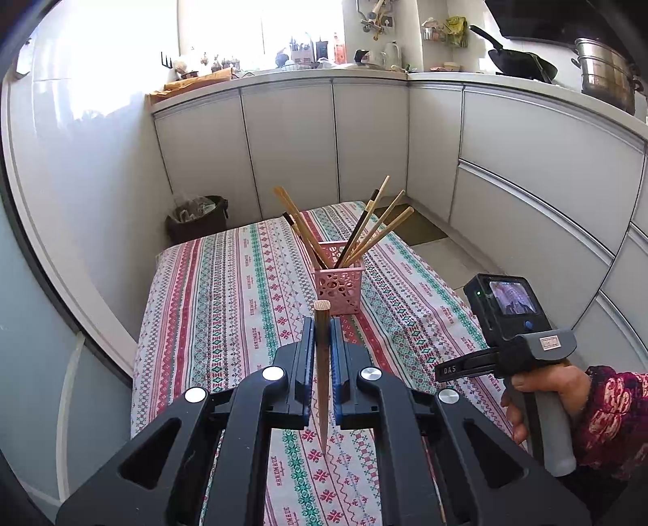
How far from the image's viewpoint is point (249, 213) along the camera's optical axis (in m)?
1.14

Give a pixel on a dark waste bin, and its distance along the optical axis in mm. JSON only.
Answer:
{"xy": [199, 219], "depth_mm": 816}

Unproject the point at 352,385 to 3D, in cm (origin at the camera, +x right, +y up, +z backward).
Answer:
(1.0, -4.1, -7.7)

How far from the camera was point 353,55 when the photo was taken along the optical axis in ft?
3.93

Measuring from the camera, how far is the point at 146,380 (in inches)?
11.64

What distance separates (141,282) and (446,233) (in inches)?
49.71

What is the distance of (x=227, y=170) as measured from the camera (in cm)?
99.1

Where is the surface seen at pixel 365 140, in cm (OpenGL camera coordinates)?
(19.7, 59.6, -108.4)

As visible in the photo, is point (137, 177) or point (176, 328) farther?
point (137, 177)

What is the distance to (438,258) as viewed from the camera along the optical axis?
0.99 metres

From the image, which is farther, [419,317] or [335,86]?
[335,86]

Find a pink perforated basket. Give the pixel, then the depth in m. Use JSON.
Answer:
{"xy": [339, 283], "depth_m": 0.363}

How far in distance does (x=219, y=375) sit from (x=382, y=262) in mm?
369

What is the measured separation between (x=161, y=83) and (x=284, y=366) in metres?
1.40

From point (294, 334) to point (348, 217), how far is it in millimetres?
380

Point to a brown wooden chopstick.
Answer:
(323, 376)

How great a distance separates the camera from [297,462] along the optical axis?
221 millimetres

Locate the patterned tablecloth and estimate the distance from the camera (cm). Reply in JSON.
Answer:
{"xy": [227, 308], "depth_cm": 42.8}

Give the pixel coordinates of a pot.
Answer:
[604, 81]

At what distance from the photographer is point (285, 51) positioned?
1.13 m

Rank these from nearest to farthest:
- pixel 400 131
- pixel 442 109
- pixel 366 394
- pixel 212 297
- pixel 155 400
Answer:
pixel 366 394, pixel 155 400, pixel 212 297, pixel 442 109, pixel 400 131

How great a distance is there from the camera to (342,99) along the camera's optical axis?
938 millimetres

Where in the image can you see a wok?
(519, 61)
